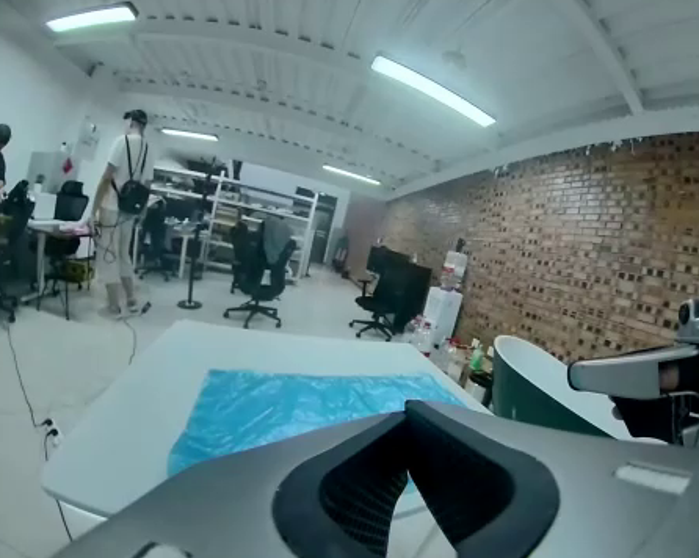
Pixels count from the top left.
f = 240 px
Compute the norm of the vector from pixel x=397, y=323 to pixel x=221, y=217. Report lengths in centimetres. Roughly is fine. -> roughly 379 centimetres
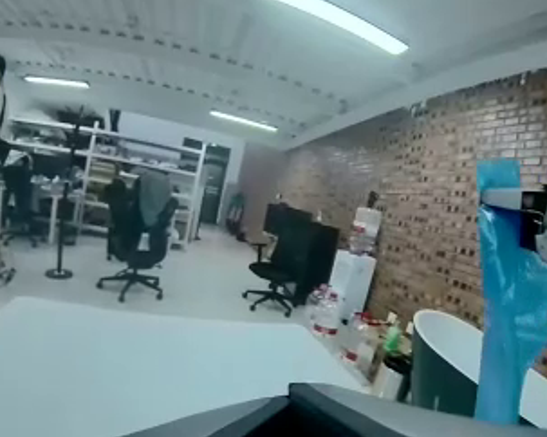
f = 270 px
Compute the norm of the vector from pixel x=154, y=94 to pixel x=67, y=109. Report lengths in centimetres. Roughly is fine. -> roughly 199 centimetres
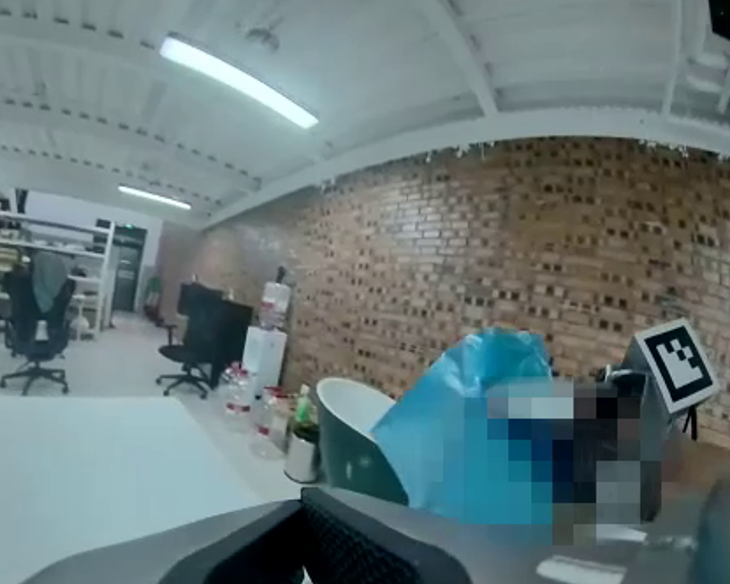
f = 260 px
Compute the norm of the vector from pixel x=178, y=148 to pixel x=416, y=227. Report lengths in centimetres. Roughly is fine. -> roughly 304 centimetres
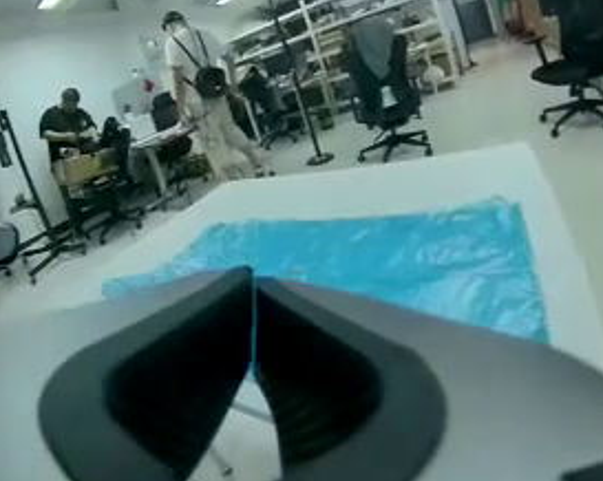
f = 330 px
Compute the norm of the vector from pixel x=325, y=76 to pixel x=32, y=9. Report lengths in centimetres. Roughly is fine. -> roughly 419 centimetres
